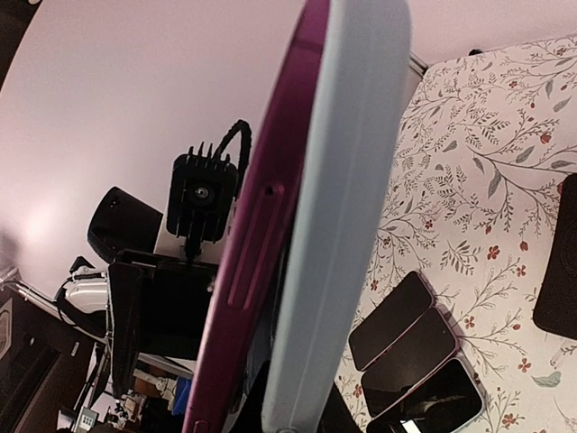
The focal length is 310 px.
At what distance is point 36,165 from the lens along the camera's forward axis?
0.58 meters

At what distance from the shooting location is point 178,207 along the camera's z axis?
6.62 inches

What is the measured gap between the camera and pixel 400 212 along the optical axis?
0.48m

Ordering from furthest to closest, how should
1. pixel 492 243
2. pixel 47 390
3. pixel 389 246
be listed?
pixel 47 390 → pixel 389 246 → pixel 492 243

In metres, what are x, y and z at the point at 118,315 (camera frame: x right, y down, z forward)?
(-0.087, 0.051, 0.133)

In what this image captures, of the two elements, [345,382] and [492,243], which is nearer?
[492,243]

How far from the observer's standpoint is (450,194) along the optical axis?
15.34 inches

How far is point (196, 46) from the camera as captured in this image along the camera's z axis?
0.58 meters

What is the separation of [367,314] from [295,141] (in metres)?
0.43

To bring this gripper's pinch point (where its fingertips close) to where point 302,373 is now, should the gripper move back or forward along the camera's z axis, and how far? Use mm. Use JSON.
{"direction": "back", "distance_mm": 40}

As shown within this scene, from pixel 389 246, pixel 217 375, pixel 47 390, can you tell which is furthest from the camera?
pixel 47 390

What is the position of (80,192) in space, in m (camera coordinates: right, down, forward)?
(-0.504, -0.054, 0.620)

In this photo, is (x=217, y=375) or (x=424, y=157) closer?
(x=217, y=375)

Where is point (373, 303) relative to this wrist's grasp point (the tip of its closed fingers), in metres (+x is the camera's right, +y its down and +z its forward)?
(0.123, 0.080, 0.342)

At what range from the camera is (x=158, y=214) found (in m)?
0.26

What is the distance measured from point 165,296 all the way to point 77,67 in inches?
26.74

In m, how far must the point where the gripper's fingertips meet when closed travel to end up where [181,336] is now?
0.12

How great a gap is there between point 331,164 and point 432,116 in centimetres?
56.2

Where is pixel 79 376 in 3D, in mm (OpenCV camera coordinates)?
(-3213, 2466, 3475)

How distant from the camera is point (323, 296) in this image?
0.05 metres

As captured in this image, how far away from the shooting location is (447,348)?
0.881ft

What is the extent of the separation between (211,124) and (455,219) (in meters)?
0.52

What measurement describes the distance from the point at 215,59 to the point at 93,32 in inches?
12.34

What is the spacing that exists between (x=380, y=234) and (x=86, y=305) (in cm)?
49.0

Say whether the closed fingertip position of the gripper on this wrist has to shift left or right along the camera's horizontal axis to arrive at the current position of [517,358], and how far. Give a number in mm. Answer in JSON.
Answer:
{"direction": "right", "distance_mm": 200}

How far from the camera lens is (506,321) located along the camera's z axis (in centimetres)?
23.0
